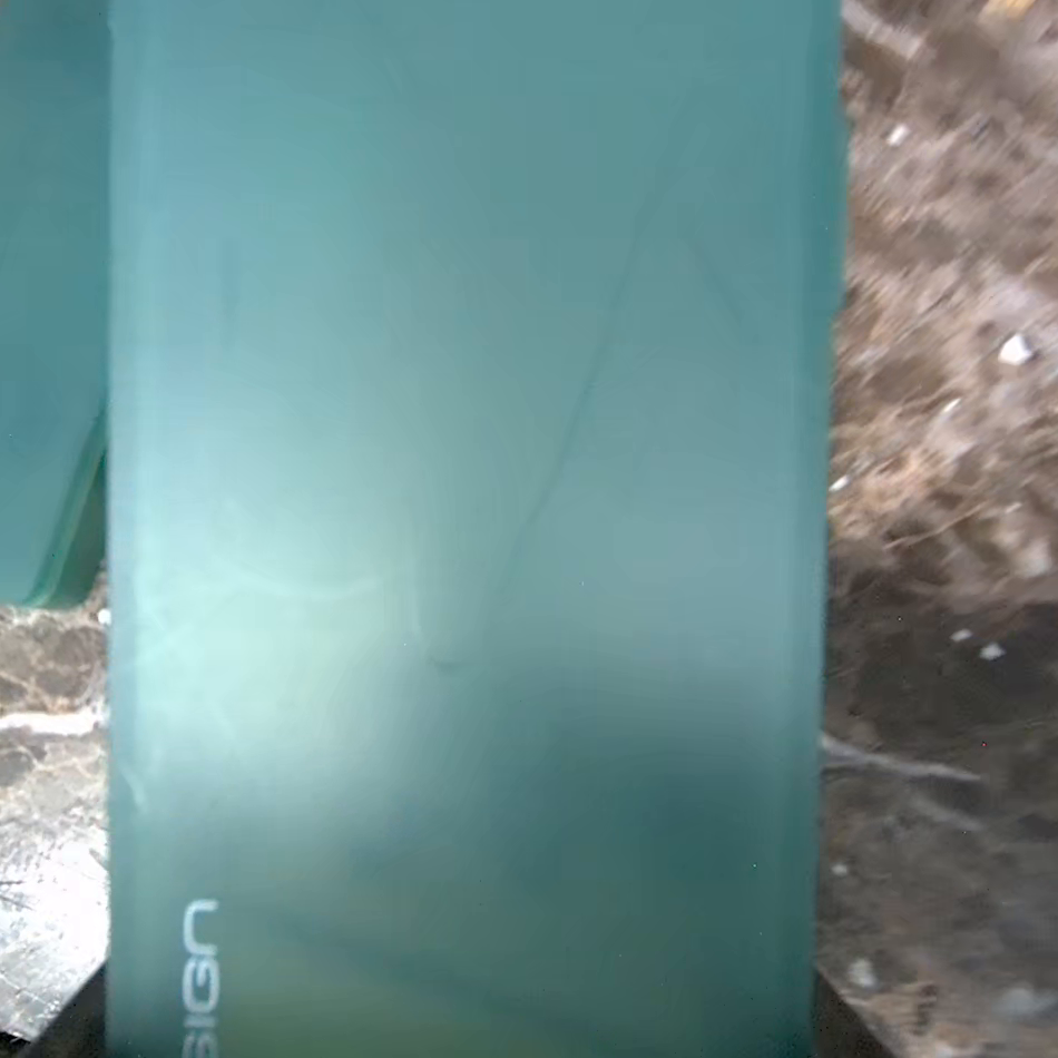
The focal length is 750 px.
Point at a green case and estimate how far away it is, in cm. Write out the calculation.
Location: (480, 145)
Endpoints: (110, 512), (823, 516)
Apparent size = sqrt((823 - 110)**2 + (516 - 512)**2) = 713 px
Real size ~ 6.5 cm
Depth = focal length * real size / apparent size = 750 * 6.5 / 713 = 6.8 cm
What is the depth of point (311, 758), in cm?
6.5
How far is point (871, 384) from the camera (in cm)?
20.4
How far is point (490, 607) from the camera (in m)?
0.067
